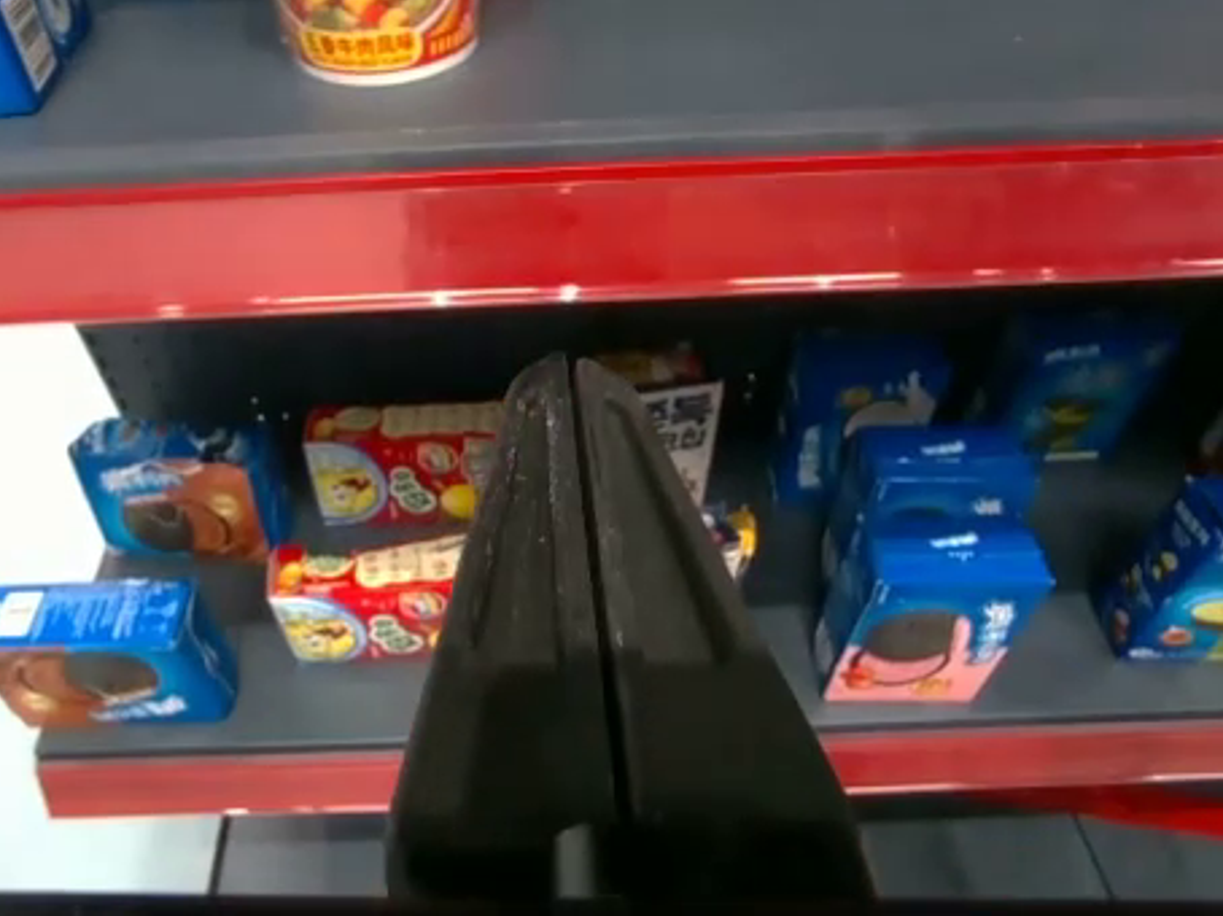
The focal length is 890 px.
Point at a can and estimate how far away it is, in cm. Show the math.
Position in the image: (378, 1)
Endpoints: (281, 16), (475, 16)
Apparent size = 475 - 281 = 194 px
Physical size: about 6.3 cm
Depth = focal length * physical size / apparent size = 890 * 6.3 / 194 = 28.9 cm
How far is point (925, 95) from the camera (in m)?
0.270
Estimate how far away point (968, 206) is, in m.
0.262
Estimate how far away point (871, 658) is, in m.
0.527
